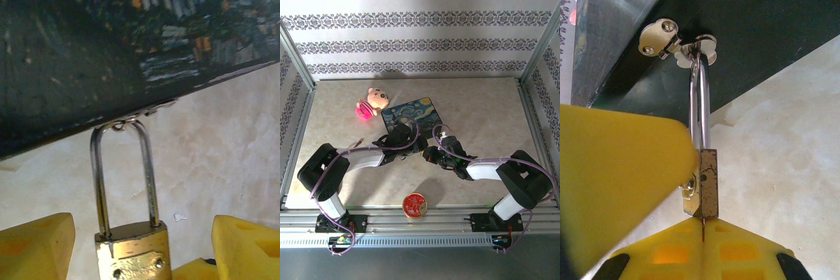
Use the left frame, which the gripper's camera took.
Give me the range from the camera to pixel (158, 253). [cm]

approx. 8.5 cm

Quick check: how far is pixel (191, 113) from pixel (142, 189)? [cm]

approx. 8.6 cm

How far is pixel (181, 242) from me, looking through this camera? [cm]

approx. 20.0 cm

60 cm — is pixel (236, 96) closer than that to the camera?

yep

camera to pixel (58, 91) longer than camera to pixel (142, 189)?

nope

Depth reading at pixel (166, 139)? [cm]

approx. 19.0 cm

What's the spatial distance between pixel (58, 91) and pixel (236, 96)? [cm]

approx. 25.9 cm

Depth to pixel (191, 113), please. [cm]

approx. 21.2 cm

